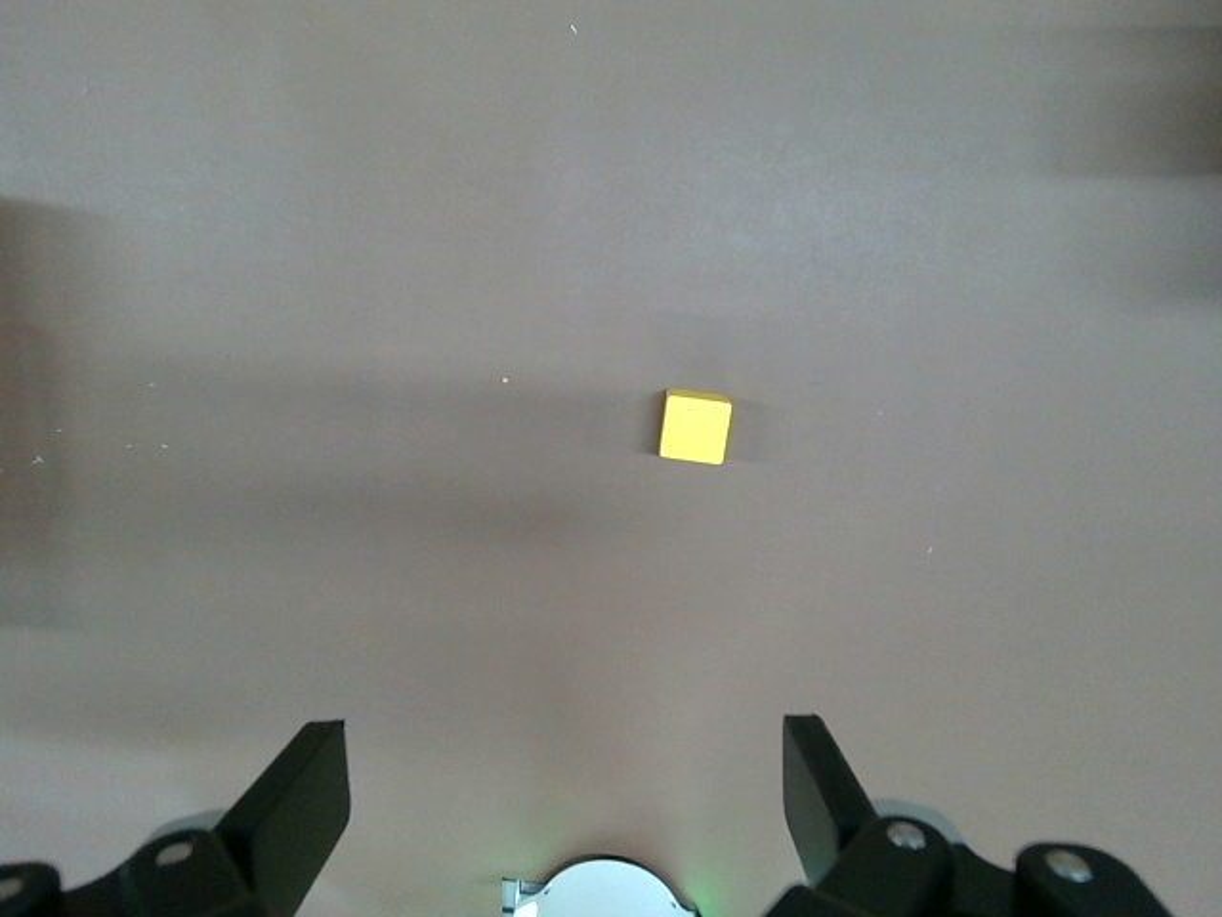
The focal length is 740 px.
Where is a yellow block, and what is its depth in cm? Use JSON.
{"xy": [697, 426], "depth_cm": 57.3}
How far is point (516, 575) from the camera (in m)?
0.661
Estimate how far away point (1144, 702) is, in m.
0.643
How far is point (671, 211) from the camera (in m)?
0.578
